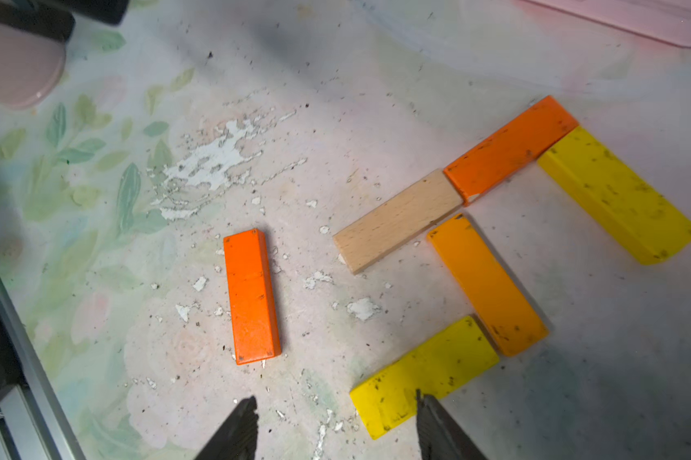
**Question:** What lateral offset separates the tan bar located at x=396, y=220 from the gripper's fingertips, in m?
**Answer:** 0.045 right

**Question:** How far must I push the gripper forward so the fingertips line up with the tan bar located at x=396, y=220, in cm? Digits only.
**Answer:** 12.0

